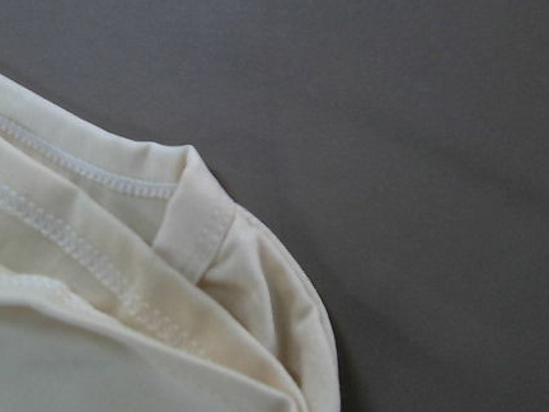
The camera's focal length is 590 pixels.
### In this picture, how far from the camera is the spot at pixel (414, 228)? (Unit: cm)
16.0

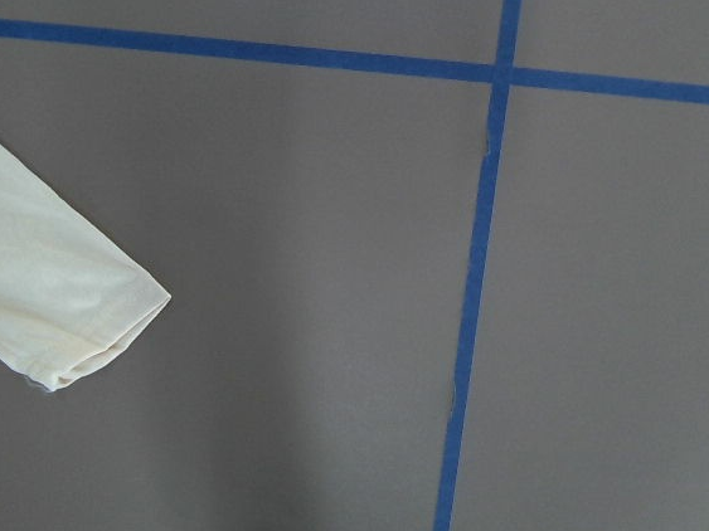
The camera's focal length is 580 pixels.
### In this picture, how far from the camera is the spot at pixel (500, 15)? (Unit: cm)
32.4

